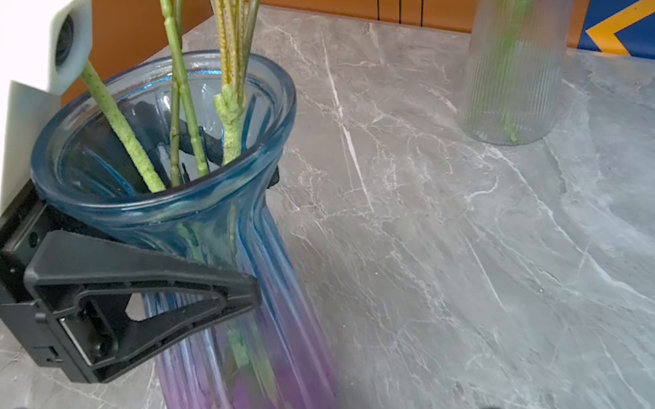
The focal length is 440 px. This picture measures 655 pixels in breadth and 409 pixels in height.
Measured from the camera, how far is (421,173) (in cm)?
45.1

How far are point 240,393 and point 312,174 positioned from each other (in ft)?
0.889

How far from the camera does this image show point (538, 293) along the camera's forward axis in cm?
35.4

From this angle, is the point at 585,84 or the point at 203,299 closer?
the point at 203,299

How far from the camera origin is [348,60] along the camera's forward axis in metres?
0.615

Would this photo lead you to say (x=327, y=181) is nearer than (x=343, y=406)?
No

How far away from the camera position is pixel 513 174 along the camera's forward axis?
0.439 m

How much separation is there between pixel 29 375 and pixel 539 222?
1.419 feet

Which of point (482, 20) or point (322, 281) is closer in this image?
point (322, 281)

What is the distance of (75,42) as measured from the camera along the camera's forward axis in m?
0.136

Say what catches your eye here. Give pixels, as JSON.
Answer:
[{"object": "tall clear ribbed vase", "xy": [520, 21]}, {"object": "ribbed blue-to-purple glass vase", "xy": [246, 342]}]

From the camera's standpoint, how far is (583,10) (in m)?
0.577

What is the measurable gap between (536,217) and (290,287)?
258 millimetres

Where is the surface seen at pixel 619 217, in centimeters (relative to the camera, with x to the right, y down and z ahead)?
(22.4, 0.7, 39.5)

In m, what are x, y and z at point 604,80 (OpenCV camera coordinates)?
(0.287, -0.127, 0.522)

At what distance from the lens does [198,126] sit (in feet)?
0.622

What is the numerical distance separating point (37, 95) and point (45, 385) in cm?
27.7

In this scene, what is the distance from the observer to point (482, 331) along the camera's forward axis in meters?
0.337
